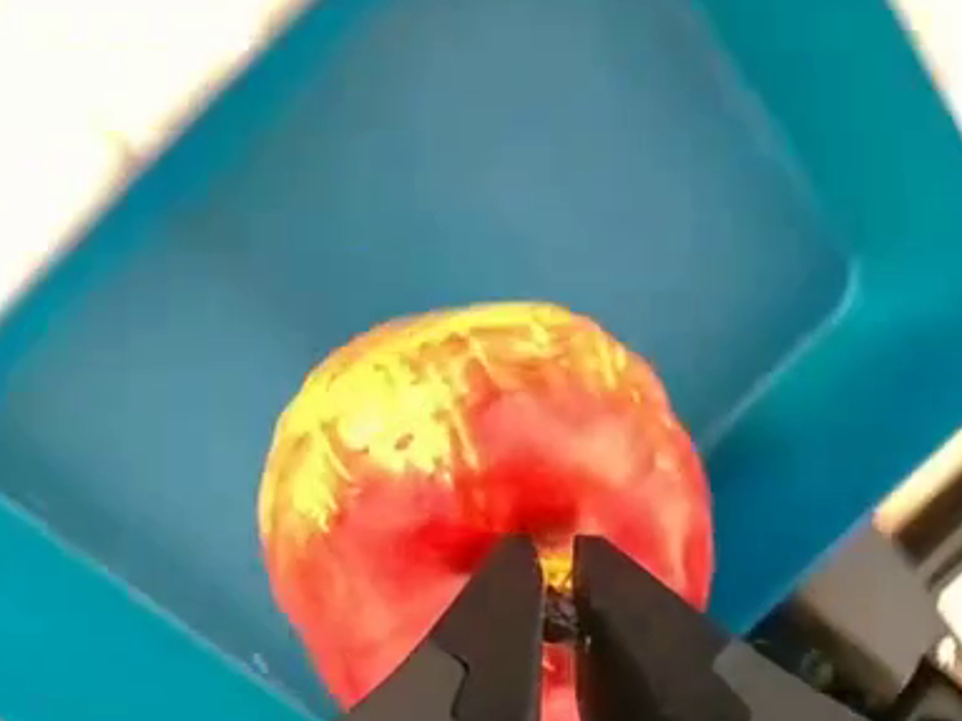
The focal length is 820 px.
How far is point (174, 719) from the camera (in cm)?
26.1
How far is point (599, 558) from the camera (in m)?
0.097
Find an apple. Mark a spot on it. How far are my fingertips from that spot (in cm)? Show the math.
Where the fingertips would meet: at (563, 564), depth: about 10.9 cm
Apple: at (488, 513), depth: about 10.9 cm
Ahead = object depth - fingertip depth = 10.9 - 10.9 = 0.0 cm
Right of the fingertips: about -1.0 cm
Down from the fingertips: about -0.7 cm
Total distance = sqrt(ahead^2 + right^2 + down^2) = sqrt(0.0^2 + (-1.0)^2 + (-0.7)^2) = 1.2 cm
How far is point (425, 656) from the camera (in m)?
0.071
